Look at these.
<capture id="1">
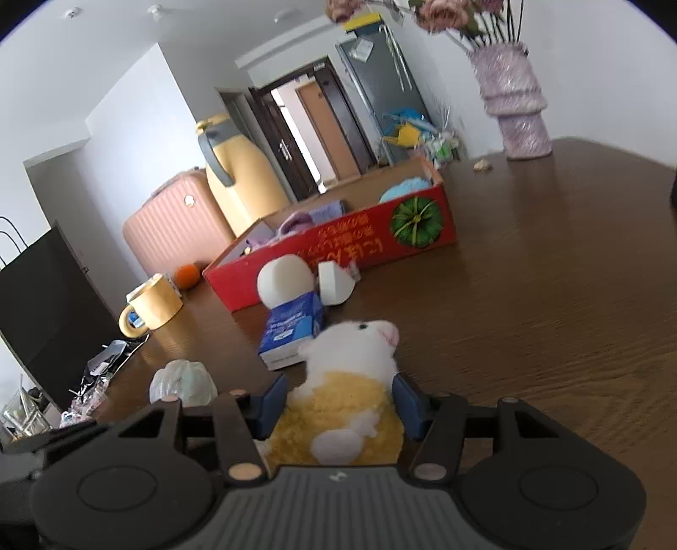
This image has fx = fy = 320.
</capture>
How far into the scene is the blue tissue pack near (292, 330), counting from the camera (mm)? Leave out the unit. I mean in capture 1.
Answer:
273
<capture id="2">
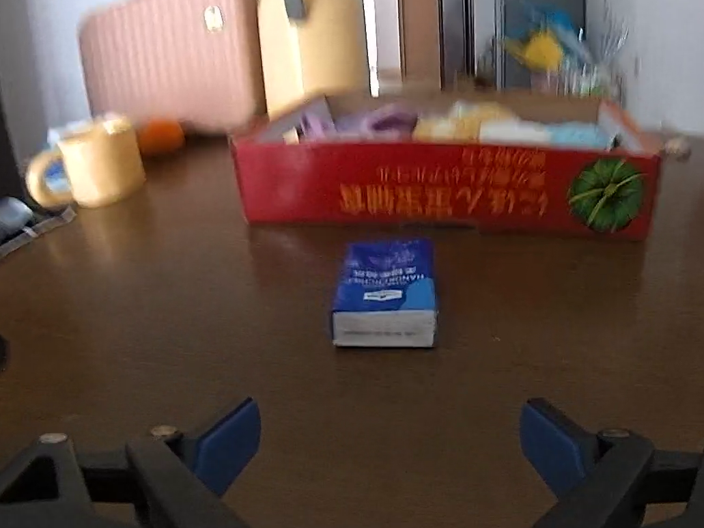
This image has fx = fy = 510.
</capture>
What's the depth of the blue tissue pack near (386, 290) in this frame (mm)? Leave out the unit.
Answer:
268
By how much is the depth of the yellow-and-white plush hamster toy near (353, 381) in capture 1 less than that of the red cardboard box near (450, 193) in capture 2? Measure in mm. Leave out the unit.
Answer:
222
